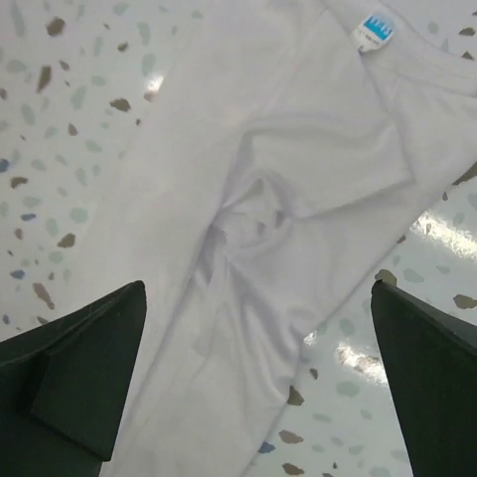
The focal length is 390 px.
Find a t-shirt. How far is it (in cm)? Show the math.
Position in the image: (289, 151)
Opposite edges: (135, 141), (342, 300)
Apparent size = sqrt((342 - 135)**2 + (300 - 141)**2) = 261 px
True size ~ 22.1 cm
Distance from the camera = focal length * true size / apparent size = 390 * 22.1 / 261 = 33.0 cm
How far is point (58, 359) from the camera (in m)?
0.085
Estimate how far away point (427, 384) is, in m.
0.100
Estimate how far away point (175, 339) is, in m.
0.351
